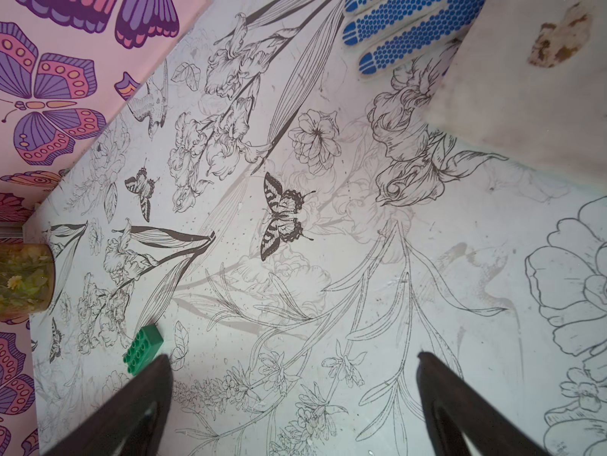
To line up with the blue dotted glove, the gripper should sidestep right.
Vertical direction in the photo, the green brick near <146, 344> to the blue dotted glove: up.
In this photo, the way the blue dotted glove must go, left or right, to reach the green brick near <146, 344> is left.
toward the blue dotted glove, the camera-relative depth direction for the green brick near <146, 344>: closer
